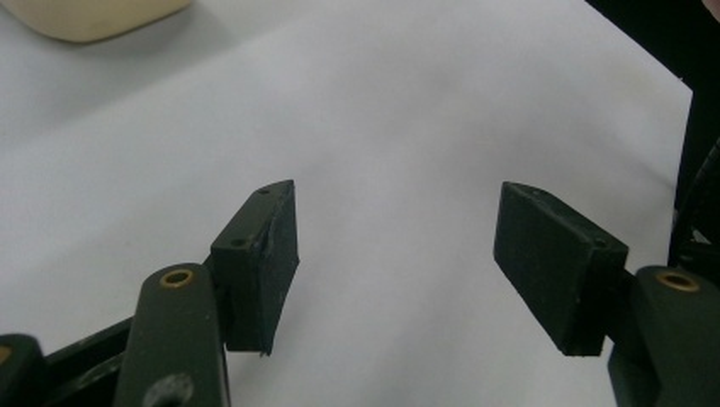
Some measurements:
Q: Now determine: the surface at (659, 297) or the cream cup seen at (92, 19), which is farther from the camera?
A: cream cup seen at (92, 19)
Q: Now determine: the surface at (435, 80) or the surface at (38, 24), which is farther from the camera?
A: surface at (435, 80)
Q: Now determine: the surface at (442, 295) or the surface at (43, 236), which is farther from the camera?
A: surface at (442, 295)
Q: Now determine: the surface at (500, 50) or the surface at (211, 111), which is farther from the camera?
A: surface at (500, 50)
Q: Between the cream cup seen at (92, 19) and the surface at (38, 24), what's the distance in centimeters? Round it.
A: 2
